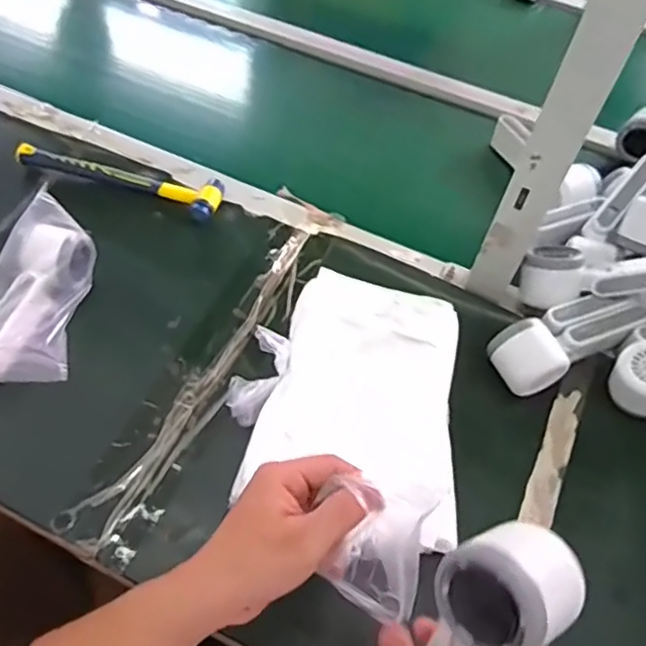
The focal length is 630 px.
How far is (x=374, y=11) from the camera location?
2.234 meters

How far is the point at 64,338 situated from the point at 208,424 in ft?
0.549

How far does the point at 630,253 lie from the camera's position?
0.674 m

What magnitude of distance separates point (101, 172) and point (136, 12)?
1812 millimetres

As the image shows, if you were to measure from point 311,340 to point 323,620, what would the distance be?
27.0cm

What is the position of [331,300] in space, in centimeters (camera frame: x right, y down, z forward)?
(0.7, -2.0, 57.6)

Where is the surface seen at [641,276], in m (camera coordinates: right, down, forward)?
(0.299, -0.043, 0.613)

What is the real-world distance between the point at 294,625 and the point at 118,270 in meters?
0.402

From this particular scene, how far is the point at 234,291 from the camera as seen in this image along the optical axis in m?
0.660

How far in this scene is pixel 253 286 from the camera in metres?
0.664

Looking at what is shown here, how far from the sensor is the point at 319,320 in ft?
1.863

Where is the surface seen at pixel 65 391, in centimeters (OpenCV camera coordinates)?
(-23.6, 6.3, 56.2)

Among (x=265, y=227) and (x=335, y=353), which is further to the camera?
(x=265, y=227)

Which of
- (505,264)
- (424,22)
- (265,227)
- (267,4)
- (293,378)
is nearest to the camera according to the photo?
(293,378)

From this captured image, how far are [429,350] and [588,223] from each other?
0.868ft

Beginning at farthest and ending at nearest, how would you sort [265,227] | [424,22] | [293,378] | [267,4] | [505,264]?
1. [424,22]
2. [267,4]
3. [265,227]
4. [505,264]
5. [293,378]

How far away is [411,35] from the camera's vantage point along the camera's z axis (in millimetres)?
2390

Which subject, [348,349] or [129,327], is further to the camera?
[129,327]

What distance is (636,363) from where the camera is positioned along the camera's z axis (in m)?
0.586

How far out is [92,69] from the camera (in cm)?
193.3

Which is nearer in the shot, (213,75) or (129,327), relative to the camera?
(129,327)

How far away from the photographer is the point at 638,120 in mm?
829

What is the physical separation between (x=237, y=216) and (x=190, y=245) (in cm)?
6.5
